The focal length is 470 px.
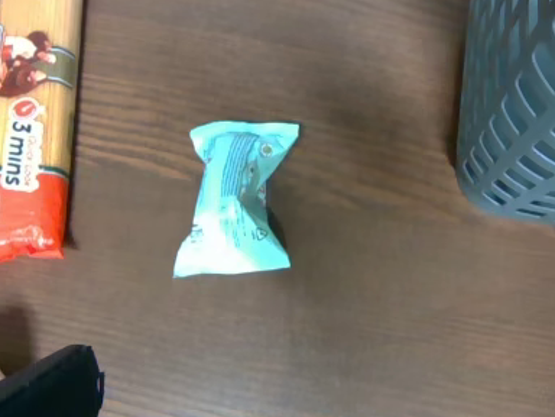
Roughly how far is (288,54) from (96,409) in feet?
1.22

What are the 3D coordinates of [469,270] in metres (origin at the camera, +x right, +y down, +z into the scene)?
(0.153, 0.049, 0.360)

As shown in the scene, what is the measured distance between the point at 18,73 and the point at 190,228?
17.6 cm

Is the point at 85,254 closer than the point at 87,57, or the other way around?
the point at 85,254

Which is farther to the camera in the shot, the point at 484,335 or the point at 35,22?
the point at 35,22

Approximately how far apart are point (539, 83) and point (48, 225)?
1.064 ft

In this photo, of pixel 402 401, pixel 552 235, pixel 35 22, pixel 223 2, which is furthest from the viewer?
pixel 223 2

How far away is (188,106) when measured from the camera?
0.41 m

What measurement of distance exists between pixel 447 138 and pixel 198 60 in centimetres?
22.8

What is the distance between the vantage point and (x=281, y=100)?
408mm

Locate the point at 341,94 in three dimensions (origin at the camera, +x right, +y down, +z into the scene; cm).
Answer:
(5.7, -10.0, 41.0)

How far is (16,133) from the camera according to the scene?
364 mm

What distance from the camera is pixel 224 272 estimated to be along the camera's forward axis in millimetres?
342

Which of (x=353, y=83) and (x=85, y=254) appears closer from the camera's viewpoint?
(x=85, y=254)

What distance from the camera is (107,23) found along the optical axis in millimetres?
433

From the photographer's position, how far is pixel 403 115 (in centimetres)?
40.2

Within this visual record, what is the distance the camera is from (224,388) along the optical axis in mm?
338

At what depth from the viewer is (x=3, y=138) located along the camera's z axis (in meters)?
0.36

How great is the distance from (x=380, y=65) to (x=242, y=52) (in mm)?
125

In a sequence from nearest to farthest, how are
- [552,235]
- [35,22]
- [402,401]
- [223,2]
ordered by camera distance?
[402,401] < [552,235] < [35,22] < [223,2]

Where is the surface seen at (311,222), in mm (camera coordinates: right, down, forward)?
(28, 11, 374)

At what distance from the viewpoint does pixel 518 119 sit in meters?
0.24

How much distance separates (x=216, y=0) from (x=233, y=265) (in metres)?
0.26
